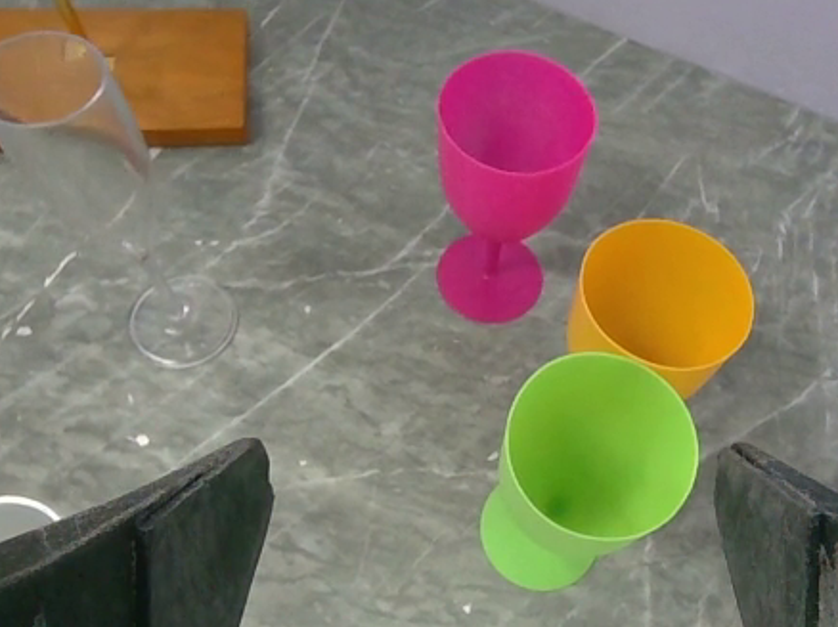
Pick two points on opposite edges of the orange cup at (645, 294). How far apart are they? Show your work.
Physical size ≈ 8.4 cm
Edge pixels: (581, 268), (746, 335)
Size in the image = sqrt((746 - 581)^2 + (335 - 268)^2) = 178 px
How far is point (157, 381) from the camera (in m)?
0.474
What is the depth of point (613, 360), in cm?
33.2
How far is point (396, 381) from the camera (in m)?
0.493
